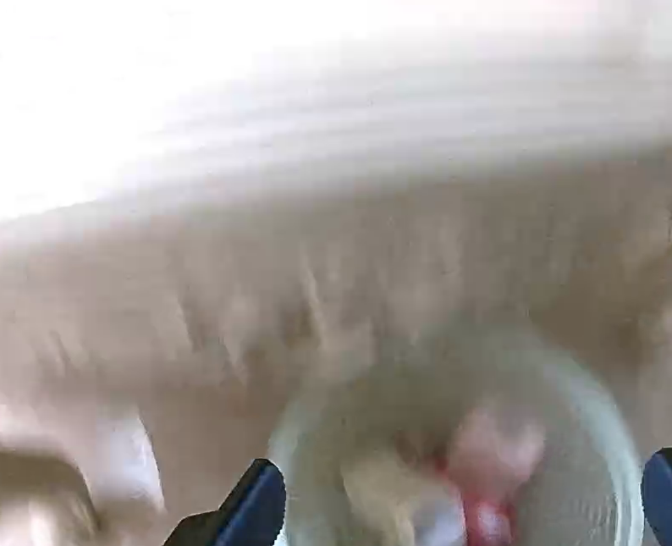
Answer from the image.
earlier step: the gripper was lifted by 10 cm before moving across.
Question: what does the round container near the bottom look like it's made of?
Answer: clear glass or plastic

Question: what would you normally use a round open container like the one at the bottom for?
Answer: it's normally used for holding things, like food or small items.

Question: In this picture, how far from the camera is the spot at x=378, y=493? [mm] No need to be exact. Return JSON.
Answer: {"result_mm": 342}

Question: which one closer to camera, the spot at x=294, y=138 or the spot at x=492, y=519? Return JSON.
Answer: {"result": "spot at x=294, y=138"}

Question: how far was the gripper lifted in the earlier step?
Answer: it was lifted by 10 cm.

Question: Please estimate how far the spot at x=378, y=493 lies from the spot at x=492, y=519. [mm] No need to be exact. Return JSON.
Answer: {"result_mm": 86}

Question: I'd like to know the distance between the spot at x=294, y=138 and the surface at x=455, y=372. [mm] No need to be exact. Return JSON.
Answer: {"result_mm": 320}

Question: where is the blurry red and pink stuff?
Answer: in the round see-through container

